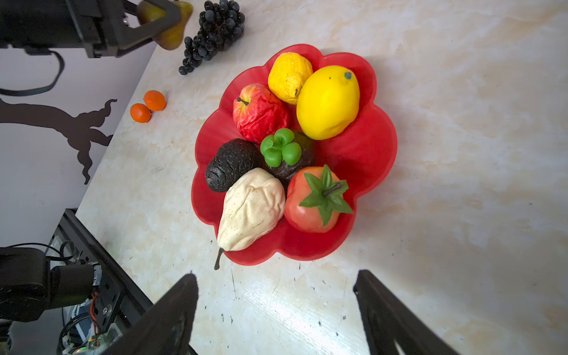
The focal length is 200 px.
If I want to set a napkin beside the green calyx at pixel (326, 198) on the side away from the avocado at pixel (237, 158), which side of the green calyx is that in the image, right or left? -> Right
With image x growing to the right, if the target is the green calyx and the gripper is at the avocado, is the error (target x minus gripper x) negative or positive? -> Positive
